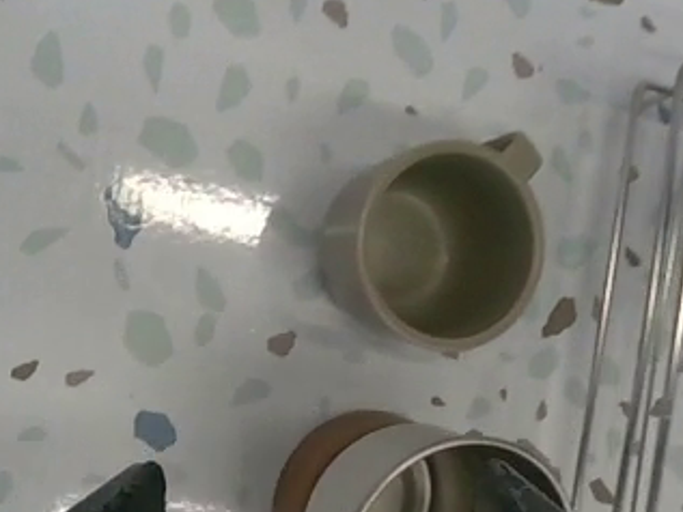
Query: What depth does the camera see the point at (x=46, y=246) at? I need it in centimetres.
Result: 27.2 centimetres
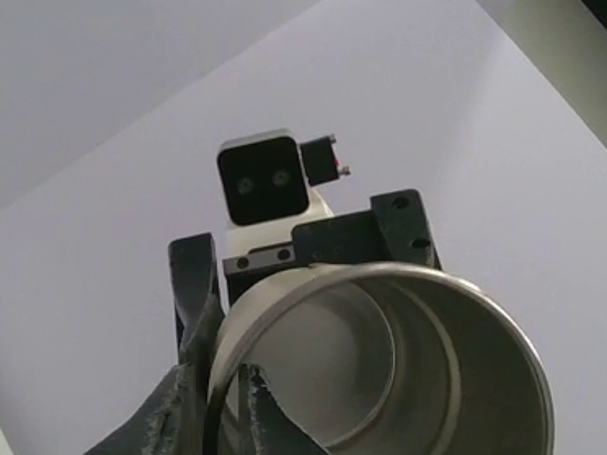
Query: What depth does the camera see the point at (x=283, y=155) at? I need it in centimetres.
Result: 32.3 centimetres
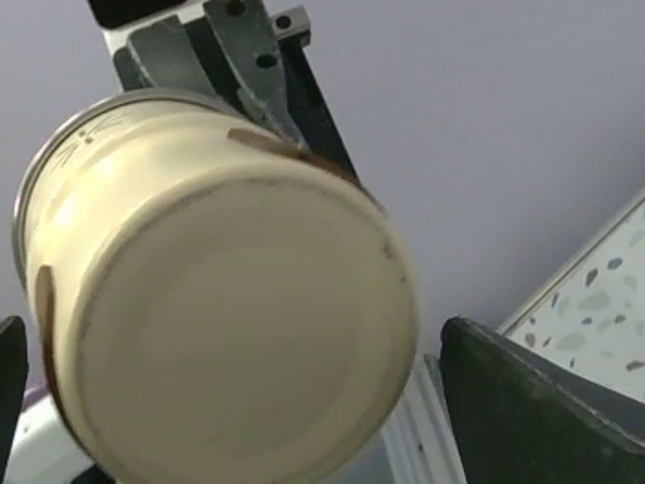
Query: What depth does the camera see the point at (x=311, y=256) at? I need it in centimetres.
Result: 12.0 centimetres
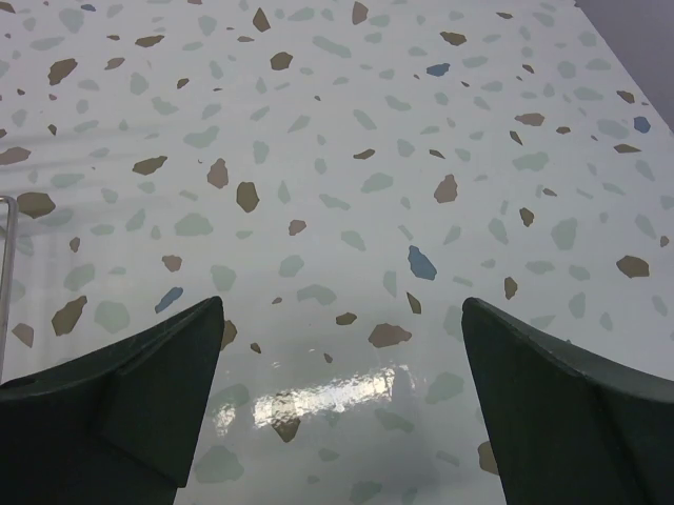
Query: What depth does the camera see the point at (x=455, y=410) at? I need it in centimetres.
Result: 19.0 centimetres
